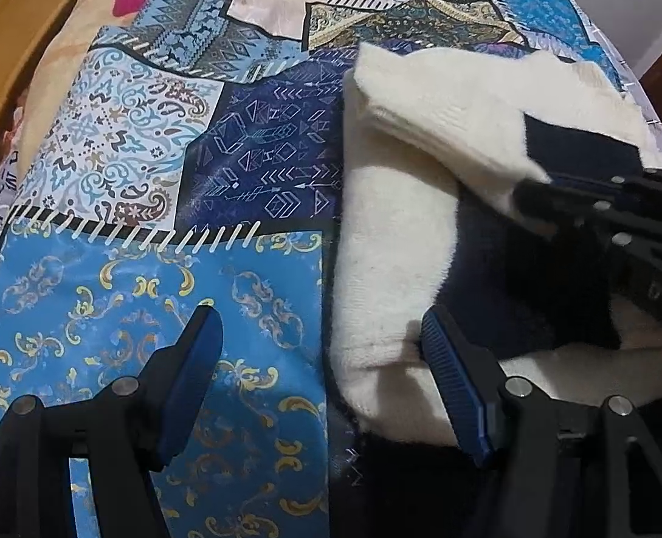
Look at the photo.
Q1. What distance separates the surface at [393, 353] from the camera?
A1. Approximately 13.0 cm

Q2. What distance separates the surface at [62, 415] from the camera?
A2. Approximately 6.7 cm

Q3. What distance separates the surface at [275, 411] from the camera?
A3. Approximately 14.8 cm

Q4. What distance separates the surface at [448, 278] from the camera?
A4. Approximately 14.8 cm

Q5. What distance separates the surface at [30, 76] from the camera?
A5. Approximately 26.7 cm

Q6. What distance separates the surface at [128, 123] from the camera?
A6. Approximately 19.5 cm

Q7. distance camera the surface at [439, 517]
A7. Approximately 12.0 cm

